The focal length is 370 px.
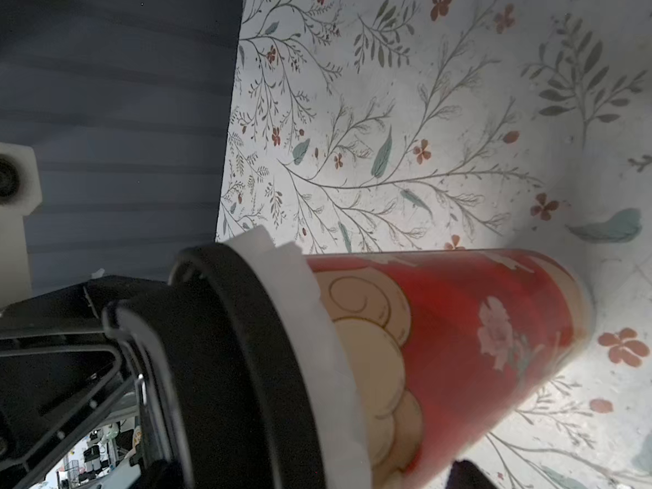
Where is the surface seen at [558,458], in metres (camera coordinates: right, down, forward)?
(0.121, 0.104, 0.189)

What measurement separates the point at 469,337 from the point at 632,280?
0.114 m

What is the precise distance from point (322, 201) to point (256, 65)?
7.02 inches

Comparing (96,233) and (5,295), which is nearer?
(5,295)

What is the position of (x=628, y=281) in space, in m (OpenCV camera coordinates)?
(0.132, 0.016, 0.164)

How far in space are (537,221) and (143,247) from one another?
21.43 inches

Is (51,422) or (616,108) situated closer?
(51,422)

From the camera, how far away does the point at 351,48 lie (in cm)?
29.4

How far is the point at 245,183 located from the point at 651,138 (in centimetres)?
38.4

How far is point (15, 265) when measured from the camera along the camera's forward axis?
163 mm

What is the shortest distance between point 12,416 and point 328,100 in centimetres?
28.1

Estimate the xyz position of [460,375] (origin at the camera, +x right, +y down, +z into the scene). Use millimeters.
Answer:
(34, 31, 93)

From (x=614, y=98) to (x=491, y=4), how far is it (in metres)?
0.081

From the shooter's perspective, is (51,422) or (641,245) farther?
(641,245)

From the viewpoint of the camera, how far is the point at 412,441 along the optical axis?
0.262 feet

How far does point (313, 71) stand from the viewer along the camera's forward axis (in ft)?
1.097

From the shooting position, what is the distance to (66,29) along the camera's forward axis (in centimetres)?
40.5

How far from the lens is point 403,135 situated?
0.853ft

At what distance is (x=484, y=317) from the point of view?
0.350ft

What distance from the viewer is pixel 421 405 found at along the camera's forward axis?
0.270 ft

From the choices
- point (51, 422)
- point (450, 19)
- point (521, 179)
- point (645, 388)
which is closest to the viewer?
point (51, 422)

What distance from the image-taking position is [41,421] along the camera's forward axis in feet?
0.454

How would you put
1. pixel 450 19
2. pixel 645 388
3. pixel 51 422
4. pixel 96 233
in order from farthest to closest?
pixel 96 233
pixel 450 19
pixel 645 388
pixel 51 422
